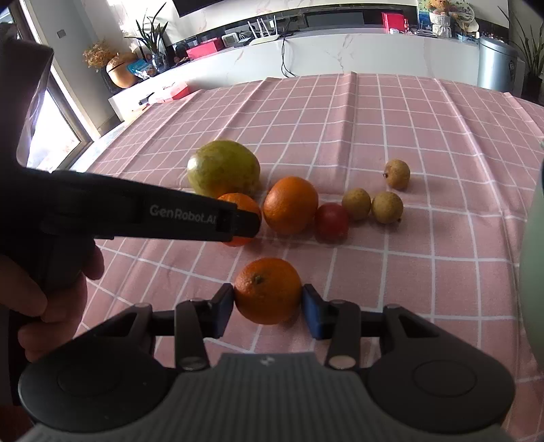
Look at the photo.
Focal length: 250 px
Does the surface at (x=253, y=140) sit beyond the 60 cm mark from the camera? Answer: no
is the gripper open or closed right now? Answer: closed around something orange
depth of the mango @ (x=223, y=169)
(Unit: cm) Just the number. Answer: 20.8
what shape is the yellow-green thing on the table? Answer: a rounded oval
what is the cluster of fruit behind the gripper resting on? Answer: the fruit is resting on a table covered with a pink striped cloth.
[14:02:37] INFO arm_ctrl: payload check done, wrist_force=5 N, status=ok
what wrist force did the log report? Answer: the log reported a wrist force of 5 N.
Which of the surface at (x=419, y=191) and the surface at (x=368, y=88) is the camera farther from? Answer: surface at (x=368, y=88)
The surface at (x=330, y=170) is it farther from camera than the surface at (x=159, y=194)? Answer: yes
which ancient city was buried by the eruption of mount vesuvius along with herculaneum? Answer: pompeii was buried along with herculaneum when vesuvius erupted in 79 ad.
